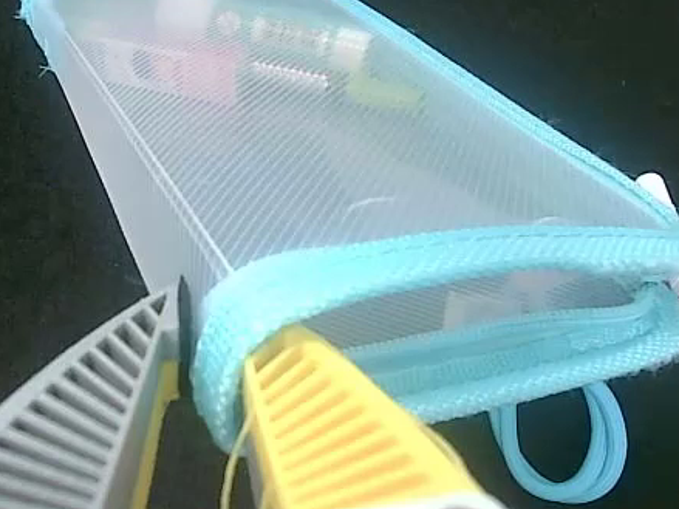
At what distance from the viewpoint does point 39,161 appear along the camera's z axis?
0.989 ft

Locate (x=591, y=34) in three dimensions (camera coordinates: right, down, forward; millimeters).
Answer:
(130, -114, 370)

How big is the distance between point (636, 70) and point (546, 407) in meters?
0.185

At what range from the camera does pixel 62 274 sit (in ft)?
0.917

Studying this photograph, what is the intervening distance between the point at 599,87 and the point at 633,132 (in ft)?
0.095

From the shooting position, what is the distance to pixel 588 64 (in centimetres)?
36.1

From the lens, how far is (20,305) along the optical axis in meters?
0.272

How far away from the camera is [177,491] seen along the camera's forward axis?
0.821ft

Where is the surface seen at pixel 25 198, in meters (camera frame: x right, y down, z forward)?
(-0.136, -0.024, 0.293)

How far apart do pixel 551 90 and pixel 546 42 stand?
0.032 m

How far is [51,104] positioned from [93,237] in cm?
7.6

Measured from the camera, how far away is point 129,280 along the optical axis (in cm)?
28.2

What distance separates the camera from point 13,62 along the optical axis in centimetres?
32.4

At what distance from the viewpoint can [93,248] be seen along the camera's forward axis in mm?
286

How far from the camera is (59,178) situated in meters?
0.299

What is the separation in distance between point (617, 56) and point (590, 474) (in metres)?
0.210

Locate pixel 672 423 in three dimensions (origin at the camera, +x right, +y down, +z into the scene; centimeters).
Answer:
(12.5, 6.3, 28.2)

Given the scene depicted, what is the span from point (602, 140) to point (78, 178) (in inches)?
9.58
